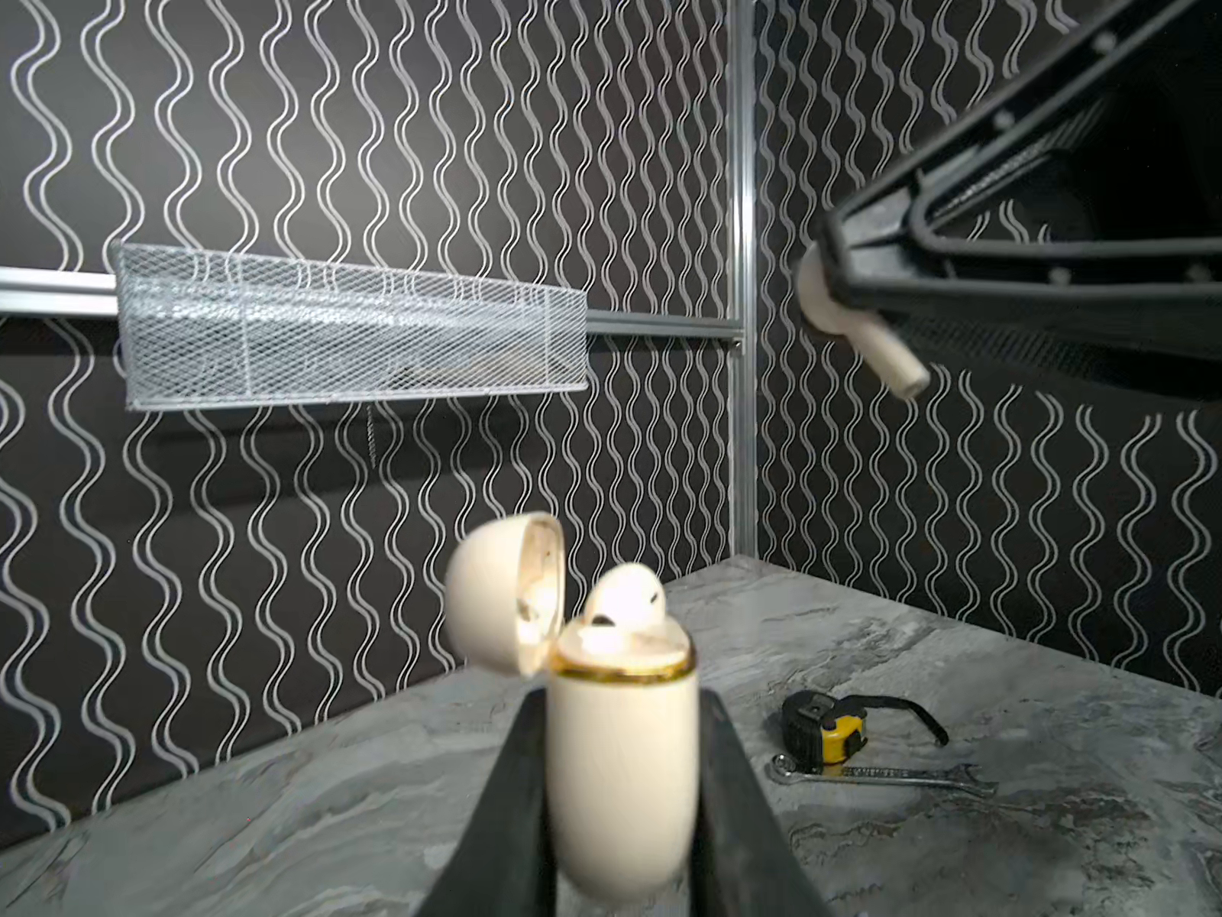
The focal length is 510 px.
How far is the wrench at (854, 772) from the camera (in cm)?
41.0
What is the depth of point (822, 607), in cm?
73.4
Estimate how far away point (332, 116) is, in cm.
54.3
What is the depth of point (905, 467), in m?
0.773
